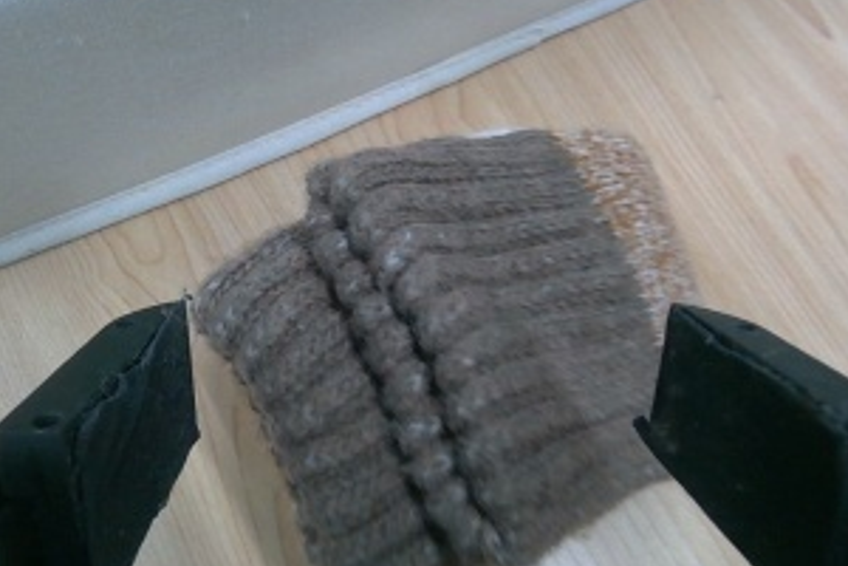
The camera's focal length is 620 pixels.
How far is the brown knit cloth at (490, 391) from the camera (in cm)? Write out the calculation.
Actual size ≈ 7.9 cm
Edges: (380, 151), (559, 539)
Size in the image = √((559 − 380)² + (539 − 151)²) = 427 px
Depth = focal length × actual size / size in the image = 620 × 7.9 / 427 = 11.5 cm
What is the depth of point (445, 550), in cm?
11.0
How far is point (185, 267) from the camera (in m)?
0.198
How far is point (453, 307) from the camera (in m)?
0.112
